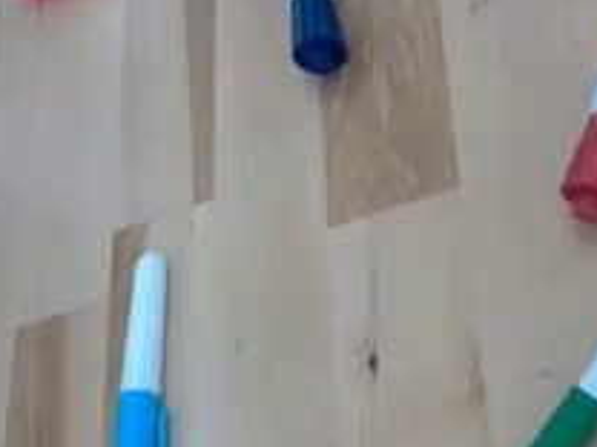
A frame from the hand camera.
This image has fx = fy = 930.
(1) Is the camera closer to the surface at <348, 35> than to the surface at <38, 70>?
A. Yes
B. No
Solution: A. Yes
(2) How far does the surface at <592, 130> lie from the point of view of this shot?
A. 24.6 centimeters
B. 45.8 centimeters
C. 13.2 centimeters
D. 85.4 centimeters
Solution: A. 24.6 centimeters
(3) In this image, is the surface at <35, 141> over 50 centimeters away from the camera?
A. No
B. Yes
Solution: A. No
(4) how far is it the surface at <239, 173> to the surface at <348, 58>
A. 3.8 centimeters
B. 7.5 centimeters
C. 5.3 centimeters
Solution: C. 5.3 centimeters
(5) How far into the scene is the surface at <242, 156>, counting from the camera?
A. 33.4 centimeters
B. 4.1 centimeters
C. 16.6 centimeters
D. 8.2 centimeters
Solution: A. 33.4 centimeters
